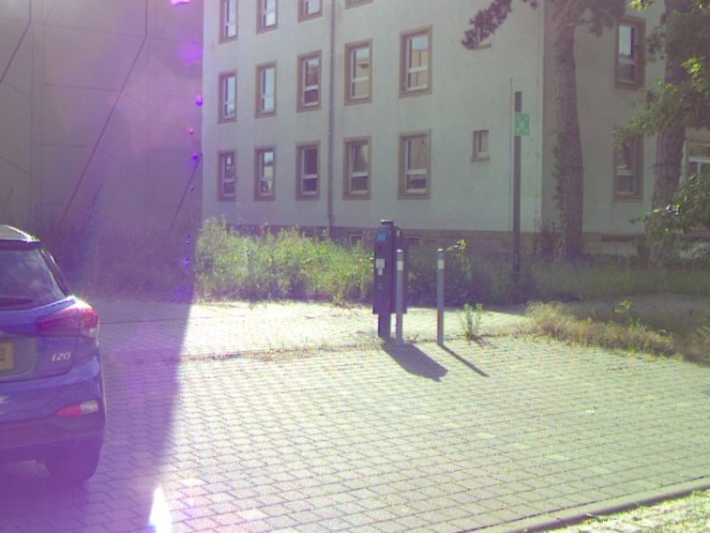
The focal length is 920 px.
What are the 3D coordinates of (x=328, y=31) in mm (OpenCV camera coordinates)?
(-1039, -8687, 35517)

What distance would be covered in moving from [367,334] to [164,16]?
11.7 metres

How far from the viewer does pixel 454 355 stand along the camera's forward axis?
33.2ft

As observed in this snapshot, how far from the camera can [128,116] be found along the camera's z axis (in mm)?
19726

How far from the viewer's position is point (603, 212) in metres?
30.9

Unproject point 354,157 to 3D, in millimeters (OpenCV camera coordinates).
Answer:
(-108, -4120, 36454)

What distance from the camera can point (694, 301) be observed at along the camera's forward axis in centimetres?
1498

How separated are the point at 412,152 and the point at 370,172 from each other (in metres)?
4.88

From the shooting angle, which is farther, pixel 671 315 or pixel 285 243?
pixel 285 243

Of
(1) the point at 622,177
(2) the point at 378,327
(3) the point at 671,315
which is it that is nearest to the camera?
(2) the point at 378,327

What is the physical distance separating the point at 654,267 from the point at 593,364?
36.6 feet

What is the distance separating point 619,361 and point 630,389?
1611mm

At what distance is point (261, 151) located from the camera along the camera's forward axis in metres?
40.3

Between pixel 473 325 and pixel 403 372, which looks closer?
pixel 403 372

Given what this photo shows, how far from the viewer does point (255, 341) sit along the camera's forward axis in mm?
10136

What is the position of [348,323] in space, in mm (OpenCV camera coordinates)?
(-123, 693, 12119)

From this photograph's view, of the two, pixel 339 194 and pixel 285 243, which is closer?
pixel 285 243

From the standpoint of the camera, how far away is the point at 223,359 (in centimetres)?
907

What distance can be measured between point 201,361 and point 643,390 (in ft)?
13.3

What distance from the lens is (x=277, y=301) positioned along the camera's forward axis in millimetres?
13691

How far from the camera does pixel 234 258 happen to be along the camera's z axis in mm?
15788

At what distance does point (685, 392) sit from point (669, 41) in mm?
6973

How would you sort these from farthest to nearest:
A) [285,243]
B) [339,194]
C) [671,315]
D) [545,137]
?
[339,194] > [545,137] > [285,243] > [671,315]
